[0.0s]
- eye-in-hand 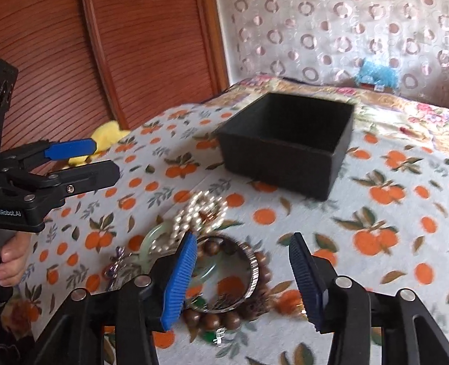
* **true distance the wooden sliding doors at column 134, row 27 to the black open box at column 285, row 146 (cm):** 99.8
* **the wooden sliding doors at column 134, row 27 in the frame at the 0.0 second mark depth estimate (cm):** 77.7
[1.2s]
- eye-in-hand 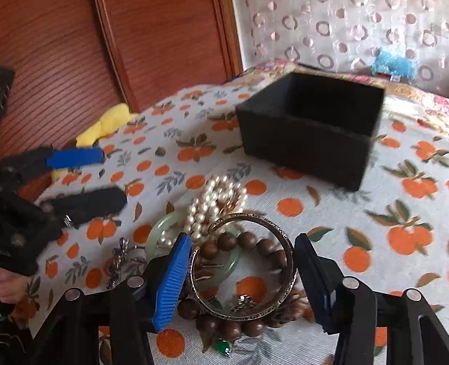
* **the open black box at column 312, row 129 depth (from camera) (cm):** 16.3
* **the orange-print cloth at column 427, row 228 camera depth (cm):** 12.6
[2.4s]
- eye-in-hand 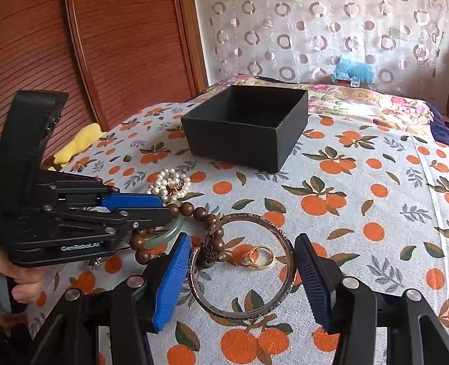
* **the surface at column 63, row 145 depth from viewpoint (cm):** 76.8
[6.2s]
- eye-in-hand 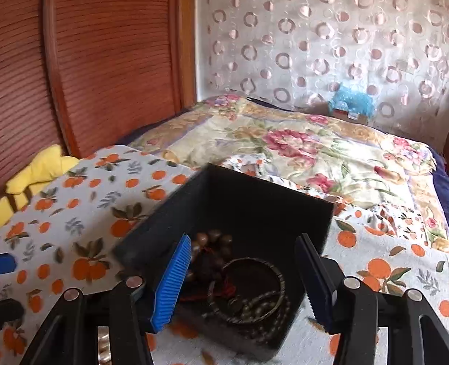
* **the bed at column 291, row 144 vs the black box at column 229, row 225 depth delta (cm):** 73.4
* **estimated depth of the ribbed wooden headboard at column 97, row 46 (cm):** 68.4
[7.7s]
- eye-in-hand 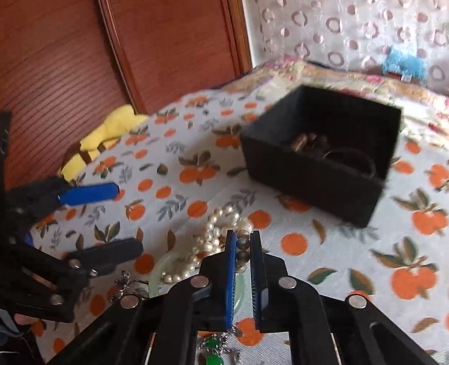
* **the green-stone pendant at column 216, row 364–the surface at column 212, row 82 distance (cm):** 123.7
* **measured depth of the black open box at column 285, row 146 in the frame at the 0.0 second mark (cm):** 19.2
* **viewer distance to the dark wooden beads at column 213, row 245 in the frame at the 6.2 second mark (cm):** 20.0
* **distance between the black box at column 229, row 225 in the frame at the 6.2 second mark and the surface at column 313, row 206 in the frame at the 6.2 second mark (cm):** 8.6
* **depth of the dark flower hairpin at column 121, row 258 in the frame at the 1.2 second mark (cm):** 16.2
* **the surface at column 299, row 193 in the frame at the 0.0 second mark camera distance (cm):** 21.9
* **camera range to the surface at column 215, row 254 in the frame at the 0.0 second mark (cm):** 17.6
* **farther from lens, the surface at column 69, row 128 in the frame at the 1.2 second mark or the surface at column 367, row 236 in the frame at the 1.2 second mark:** surface at column 69, row 128 in the frame at the 1.2 second mark
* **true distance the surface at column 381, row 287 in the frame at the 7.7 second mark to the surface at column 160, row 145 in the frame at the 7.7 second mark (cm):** 31.7
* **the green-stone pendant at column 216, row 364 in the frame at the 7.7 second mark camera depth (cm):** 11.3
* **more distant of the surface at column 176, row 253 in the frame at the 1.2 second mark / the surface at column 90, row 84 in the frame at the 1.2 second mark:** surface at column 90, row 84 in the frame at the 1.2 second mark
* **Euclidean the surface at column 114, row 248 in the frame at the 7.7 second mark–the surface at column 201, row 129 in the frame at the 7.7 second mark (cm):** 23.4
